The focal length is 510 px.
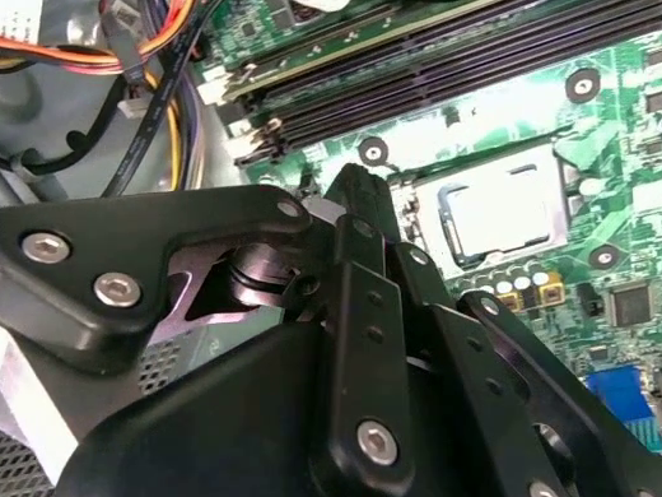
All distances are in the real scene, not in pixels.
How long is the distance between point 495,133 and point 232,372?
147 millimetres

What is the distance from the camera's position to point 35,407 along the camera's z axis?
0.068 metres

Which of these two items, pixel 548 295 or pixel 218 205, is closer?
pixel 218 205

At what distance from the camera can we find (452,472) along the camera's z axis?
74 mm

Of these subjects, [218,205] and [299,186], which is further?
[299,186]

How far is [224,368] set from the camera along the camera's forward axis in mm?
73

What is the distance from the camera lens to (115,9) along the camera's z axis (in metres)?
0.174

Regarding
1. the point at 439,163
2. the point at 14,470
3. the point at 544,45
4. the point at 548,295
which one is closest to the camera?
the point at 14,470

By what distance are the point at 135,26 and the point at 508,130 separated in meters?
0.141

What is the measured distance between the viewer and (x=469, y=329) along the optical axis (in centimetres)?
10.0

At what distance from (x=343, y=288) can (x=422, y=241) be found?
121 millimetres

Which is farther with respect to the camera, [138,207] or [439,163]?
[439,163]

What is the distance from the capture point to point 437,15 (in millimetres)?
130

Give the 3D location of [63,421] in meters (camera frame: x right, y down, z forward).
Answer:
(-0.034, 0.022, 0.064)

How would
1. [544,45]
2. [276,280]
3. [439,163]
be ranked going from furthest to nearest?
[439,163] → [544,45] → [276,280]

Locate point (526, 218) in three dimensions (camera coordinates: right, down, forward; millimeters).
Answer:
(76, -12, 197)

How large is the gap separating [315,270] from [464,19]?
0.102 meters

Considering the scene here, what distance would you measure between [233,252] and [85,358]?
1.85 inches

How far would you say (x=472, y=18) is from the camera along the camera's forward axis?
0.158 meters

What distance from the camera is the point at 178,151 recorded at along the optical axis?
188 mm

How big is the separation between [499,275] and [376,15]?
0.387ft

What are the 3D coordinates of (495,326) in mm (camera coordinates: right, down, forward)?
(37, 18, 115)

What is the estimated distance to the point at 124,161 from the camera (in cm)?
18.2
